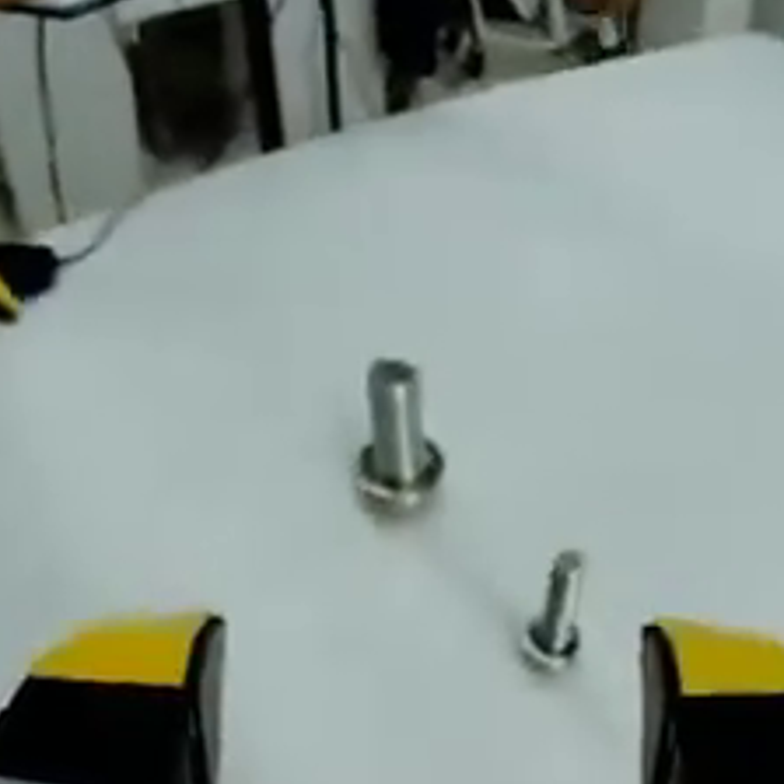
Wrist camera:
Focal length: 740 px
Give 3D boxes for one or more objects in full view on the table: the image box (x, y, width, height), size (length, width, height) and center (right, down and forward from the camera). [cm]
- silver metal bolt: [522, 550, 62, 122], [1.5, 1.4, 4.9], [5.2, 7.4, 22.9] cm
- silver metal bolt: [357, 357, 87, 157], [3.4, 1.9, 6.3], [0.4, 2.0, 28.3] cm

